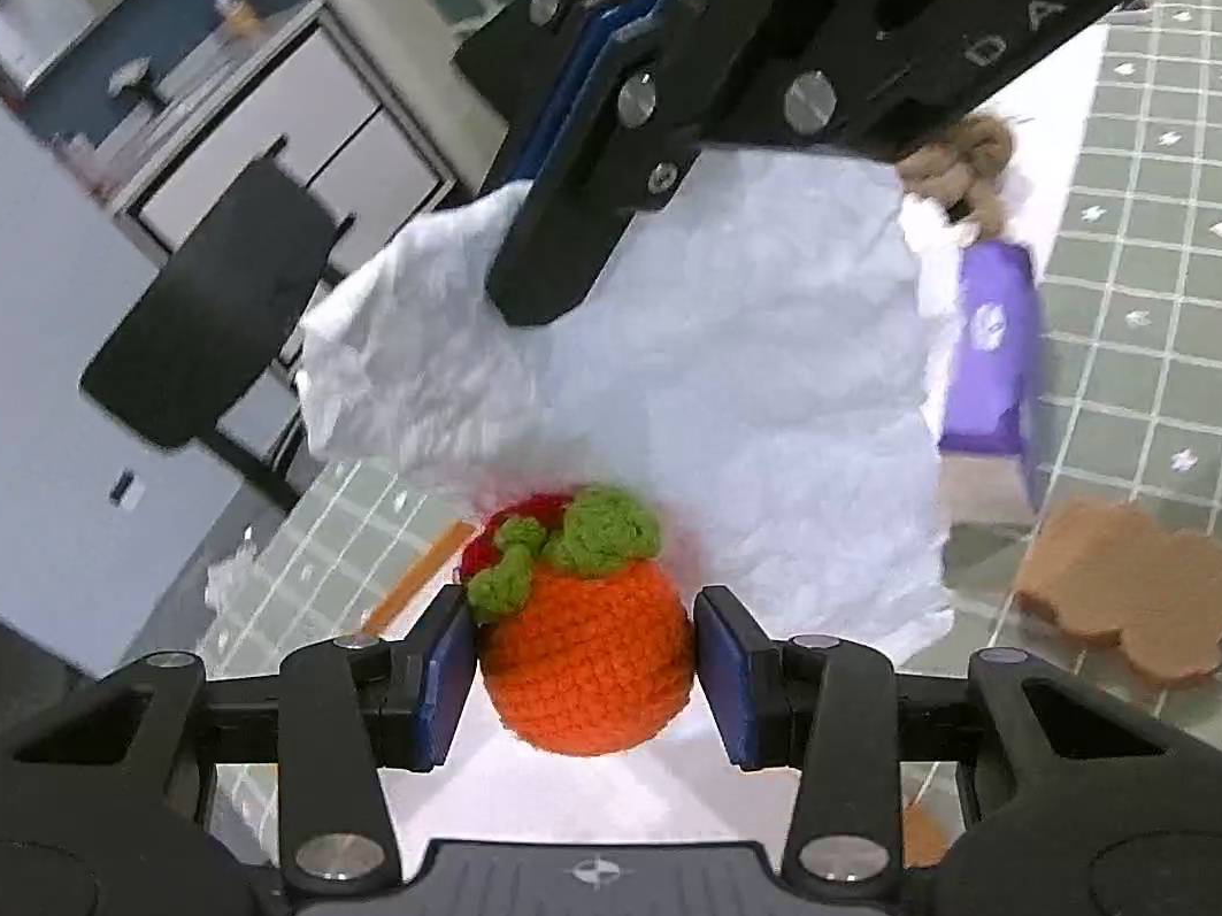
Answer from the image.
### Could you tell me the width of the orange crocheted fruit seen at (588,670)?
3.4 centimeters

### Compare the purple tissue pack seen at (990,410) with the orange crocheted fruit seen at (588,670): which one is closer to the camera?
the orange crocheted fruit

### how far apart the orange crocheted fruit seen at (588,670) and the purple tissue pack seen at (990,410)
28.8 centimeters

